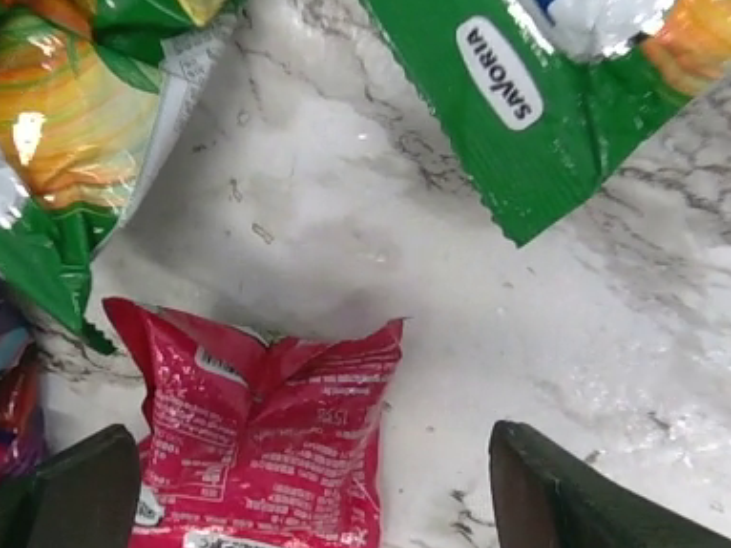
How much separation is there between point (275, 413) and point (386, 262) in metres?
0.05

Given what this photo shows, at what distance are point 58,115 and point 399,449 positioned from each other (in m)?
0.12

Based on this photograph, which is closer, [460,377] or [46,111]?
[46,111]

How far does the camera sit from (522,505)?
12.4 cm

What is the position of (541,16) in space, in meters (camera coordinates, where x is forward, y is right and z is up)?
(0.149, 0.034, 0.049)

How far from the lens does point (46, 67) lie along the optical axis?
14.7 cm

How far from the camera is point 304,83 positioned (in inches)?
7.17

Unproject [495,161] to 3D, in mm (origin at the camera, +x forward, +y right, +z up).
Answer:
(151, 25, 22)

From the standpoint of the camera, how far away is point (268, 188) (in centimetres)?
18.9

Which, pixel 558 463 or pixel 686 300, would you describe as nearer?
pixel 558 463

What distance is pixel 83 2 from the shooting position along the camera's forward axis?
0.503 ft

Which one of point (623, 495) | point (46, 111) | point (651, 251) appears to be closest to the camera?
point (623, 495)

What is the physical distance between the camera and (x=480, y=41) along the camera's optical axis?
152 mm

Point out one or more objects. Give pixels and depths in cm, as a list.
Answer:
- pink snack packet [256, 461]: 18.0 cm

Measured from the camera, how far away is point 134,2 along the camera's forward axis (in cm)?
15.3

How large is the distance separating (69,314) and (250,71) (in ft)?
0.24

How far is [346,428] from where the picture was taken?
174 millimetres

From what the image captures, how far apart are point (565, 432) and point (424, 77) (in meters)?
0.10
